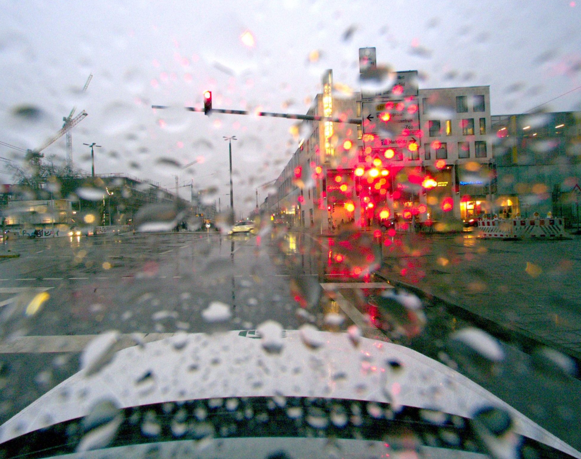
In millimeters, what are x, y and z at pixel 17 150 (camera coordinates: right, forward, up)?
(-10481, 9940, 2986)

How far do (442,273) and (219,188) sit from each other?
112 feet

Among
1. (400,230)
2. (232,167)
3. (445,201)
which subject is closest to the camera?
(400,230)

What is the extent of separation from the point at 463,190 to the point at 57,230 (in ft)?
264

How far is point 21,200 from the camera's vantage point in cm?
5942

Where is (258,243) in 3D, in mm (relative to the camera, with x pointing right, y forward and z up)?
(-3925, 33922, -1623)

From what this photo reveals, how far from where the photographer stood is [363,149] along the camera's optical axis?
10.8 meters

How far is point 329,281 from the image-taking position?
7.27m

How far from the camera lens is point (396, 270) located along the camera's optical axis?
854 cm

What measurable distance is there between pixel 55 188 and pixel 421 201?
83.3 m

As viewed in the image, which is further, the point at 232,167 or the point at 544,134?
the point at 544,134

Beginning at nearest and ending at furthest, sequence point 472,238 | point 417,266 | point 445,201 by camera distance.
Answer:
point 417,266
point 472,238
point 445,201

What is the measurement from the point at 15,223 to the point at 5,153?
72.2 meters

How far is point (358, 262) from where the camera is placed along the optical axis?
1053 centimetres

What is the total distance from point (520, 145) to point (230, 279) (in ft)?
199

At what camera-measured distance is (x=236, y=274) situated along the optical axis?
799 centimetres

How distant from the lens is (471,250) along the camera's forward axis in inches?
474

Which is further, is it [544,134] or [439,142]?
[544,134]

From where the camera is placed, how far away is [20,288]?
6.09 metres

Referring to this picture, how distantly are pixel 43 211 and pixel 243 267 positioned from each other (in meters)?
75.0

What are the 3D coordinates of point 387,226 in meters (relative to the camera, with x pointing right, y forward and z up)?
(11.05, 35.37, 0.34)

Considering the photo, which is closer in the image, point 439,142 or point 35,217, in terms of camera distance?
point 439,142

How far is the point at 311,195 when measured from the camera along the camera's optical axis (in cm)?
5334
